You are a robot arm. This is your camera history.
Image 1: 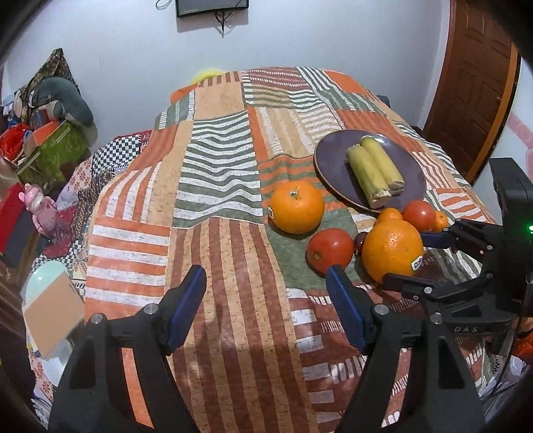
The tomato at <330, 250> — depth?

Maybe 18.0 cm.

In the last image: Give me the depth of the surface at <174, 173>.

Estimated at 25.9 cm.

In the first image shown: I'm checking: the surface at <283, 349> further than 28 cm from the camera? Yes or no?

no

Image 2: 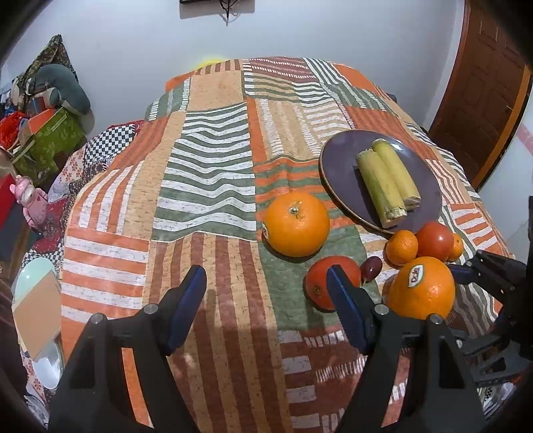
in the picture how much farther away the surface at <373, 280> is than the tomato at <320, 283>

Close to 2.2 cm.

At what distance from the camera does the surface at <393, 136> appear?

About 33.0 cm.

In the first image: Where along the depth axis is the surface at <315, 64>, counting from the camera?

109.6 cm from the camera.

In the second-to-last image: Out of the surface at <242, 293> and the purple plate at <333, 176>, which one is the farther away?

I'd go with the purple plate at <333, 176>.

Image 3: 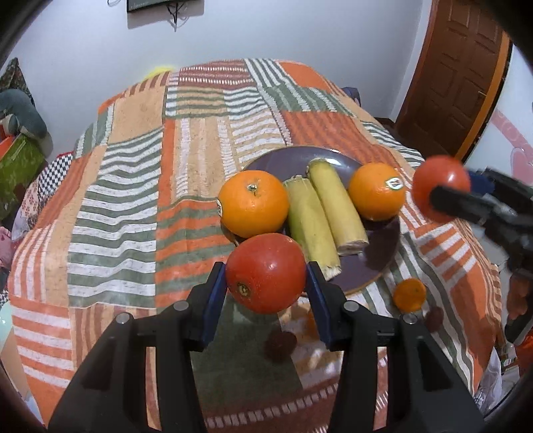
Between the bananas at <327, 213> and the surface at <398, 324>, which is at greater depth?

I think the bananas at <327, 213>.

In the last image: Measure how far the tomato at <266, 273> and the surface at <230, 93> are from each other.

About 40.8 cm apart.

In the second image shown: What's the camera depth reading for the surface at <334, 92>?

40.5 cm, roughly.

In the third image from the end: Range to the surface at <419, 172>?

Its depth is about 27.2 cm.

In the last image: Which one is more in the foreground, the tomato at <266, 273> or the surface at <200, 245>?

The tomato at <266, 273> is nearer.

